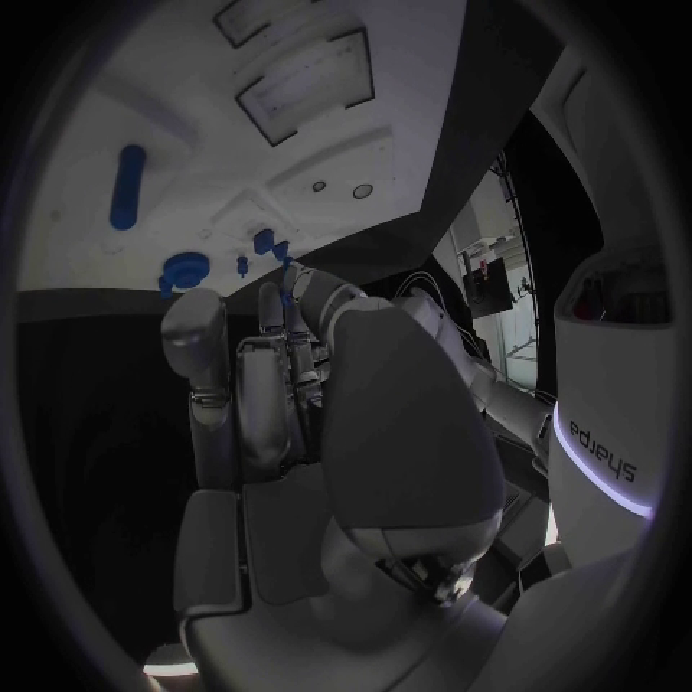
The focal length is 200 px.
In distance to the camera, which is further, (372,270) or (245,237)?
(372,270)

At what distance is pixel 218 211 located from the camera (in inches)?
5.59

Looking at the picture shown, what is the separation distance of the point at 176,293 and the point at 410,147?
1.184ft

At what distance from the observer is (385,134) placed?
118mm

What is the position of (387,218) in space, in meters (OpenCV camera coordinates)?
(0.069, -0.153, 0.263)

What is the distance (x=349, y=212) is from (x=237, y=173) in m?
0.144

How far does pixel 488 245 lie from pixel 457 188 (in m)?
1.663

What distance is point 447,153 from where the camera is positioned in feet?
0.480

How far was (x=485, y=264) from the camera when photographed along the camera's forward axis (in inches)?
52.92

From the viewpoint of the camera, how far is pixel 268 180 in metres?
0.137

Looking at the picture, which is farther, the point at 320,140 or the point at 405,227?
the point at 405,227

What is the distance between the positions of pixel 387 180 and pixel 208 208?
0.590 ft

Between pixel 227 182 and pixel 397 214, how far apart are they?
0.230 meters

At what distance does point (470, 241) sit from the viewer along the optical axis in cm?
126.3

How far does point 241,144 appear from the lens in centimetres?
9.5

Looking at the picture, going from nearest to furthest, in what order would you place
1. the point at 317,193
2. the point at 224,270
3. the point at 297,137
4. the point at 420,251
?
the point at 297,137 → the point at 317,193 → the point at 224,270 → the point at 420,251

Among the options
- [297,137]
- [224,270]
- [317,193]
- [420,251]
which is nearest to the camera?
[297,137]

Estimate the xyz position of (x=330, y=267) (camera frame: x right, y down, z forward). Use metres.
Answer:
(-0.023, -0.135, 0.406)

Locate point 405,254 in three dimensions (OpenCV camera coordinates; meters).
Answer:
(0.169, -0.191, 0.469)

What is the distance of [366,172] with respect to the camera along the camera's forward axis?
0.516 ft

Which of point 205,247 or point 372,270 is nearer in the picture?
point 205,247

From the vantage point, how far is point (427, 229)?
0.343 meters

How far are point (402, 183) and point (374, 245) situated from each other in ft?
0.592
